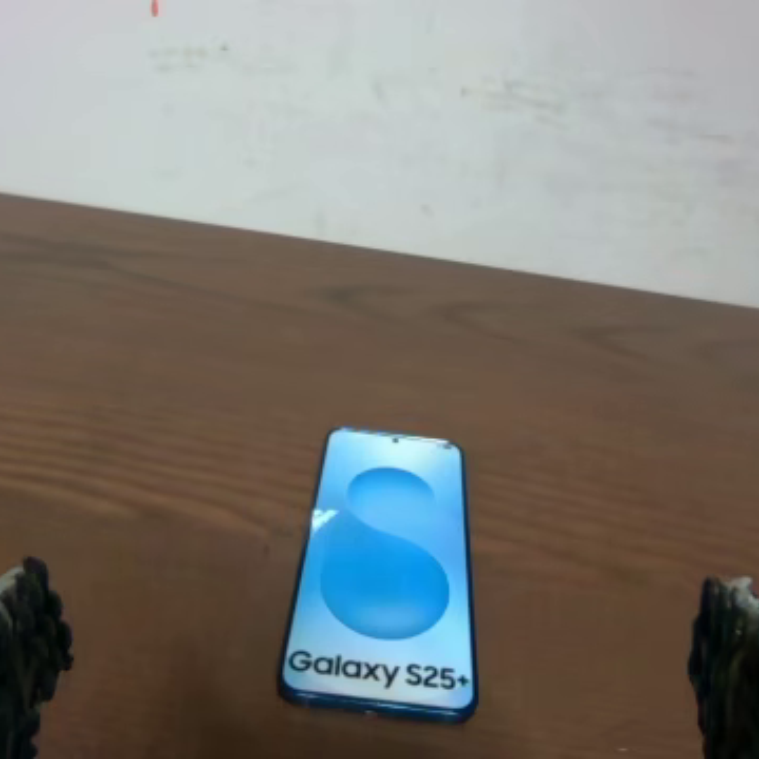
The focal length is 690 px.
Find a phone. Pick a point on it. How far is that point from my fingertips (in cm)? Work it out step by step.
Where the fingertips would meet: pixel (375, 622), depth ≈ 9.5 cm
Phone: pixel (380, 639), depth ≈ 26.7 cm
Forward = object depth - fingertip depth = 26.7 - 9.5 = 17.2 cm
Right of the fingertips ≈ 0.0 cm
Down from the fingertips ≈ 6.8 cm
Straight-line distance = sqrt(forward^2 + right^2 + down^2) = sqrt(17.2^2 + 0.0^2 + 6.8^2) = 18.5 cm
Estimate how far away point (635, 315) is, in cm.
57.0
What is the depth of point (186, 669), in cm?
25.5
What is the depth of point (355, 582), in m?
0.289
